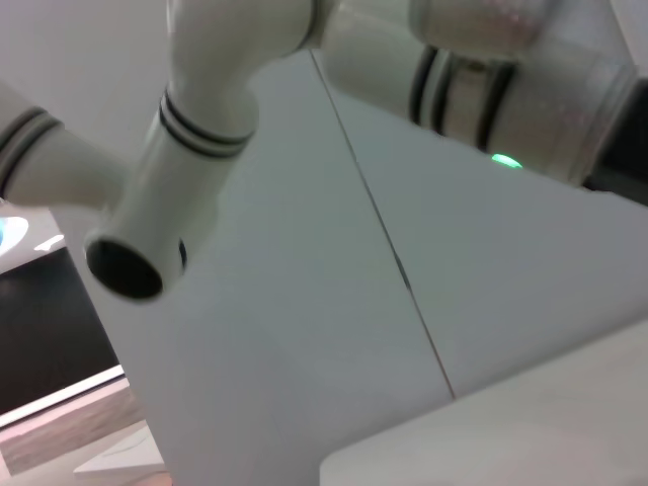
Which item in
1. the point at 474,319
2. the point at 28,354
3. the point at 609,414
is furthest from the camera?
the point at 28,354

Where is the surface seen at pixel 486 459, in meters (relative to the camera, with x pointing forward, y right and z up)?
(0.642, 0.162, -0.223)

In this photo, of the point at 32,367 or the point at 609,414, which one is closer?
the point at 609,414

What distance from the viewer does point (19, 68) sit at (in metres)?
0.821

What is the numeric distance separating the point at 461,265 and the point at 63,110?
576 mm

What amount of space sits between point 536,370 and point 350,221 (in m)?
0.323

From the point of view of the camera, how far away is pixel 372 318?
85.7 cm

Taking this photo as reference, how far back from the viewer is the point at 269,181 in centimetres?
83.6

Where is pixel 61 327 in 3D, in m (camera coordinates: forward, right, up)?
(3.493, -1.522, -0.469)

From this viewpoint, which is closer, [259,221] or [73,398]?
[259,221]

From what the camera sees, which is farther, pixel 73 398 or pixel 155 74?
pixel 73 398

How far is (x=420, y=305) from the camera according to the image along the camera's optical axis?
0.854 metres

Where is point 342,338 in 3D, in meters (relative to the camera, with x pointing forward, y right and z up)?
(0.861, 0.017, -0.132)

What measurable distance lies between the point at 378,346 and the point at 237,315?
20.2cm

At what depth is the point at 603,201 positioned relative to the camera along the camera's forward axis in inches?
32.87

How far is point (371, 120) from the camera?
0.825 metres

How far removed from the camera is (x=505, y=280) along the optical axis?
84.8cm

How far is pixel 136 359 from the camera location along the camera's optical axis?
2.849ft

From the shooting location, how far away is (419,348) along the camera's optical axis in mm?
860

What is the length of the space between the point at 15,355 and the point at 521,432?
138.39 inches

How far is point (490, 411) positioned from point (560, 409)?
94 millimetres

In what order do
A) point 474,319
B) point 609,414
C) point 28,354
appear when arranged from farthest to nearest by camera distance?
point 28,354 > point 474,319 > point 609,414

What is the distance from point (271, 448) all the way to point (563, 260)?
48.4 cm
